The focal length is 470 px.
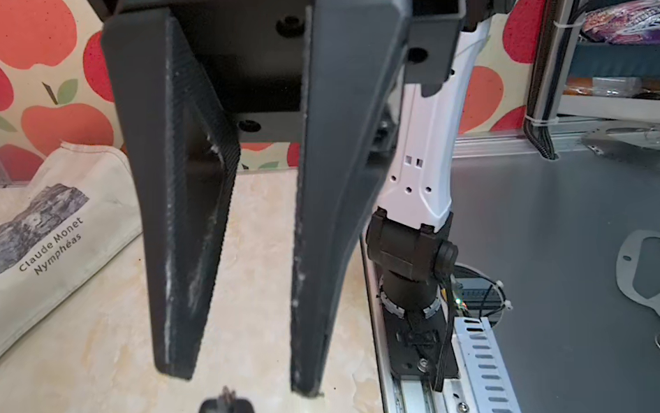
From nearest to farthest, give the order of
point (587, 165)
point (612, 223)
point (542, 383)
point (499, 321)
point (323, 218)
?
point (323, 218)
point (542, 383)
point (499, 321)
point (612, 223)
point (587, 165)

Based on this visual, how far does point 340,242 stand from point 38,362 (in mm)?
623

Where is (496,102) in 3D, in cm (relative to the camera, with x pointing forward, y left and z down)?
(84.3, -26.1, -16.6)

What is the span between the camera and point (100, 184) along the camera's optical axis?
2.239ft

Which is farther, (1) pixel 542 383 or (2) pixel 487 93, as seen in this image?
(2) pixel 487 93

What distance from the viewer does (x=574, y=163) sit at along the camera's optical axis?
0.820 metres

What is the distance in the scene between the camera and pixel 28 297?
584 millimetres

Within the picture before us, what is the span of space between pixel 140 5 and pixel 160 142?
0.113 feet

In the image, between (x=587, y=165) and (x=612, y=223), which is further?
(x=587, y=165)

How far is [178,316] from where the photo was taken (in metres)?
0.104

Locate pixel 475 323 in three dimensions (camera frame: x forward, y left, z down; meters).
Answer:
(0.621, -0.159, 0.123)

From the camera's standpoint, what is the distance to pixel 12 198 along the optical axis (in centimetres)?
79.1

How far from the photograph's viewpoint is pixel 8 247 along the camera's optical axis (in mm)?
588

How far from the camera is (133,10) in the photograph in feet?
0.351

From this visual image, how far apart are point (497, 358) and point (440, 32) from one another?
1.686 ft

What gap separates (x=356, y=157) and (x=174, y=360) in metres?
0.057

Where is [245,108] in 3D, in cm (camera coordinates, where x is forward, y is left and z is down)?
(14.5, 2.8, -2.9)

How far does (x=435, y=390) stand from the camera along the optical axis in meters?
0.553

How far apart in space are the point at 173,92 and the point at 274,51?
0.032 metres

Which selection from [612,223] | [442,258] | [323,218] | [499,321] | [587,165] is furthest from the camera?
[587,165]

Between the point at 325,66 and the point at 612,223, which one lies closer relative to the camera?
the point at 325,66

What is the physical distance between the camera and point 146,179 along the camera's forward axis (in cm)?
10.2

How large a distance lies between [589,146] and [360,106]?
2.777 ft
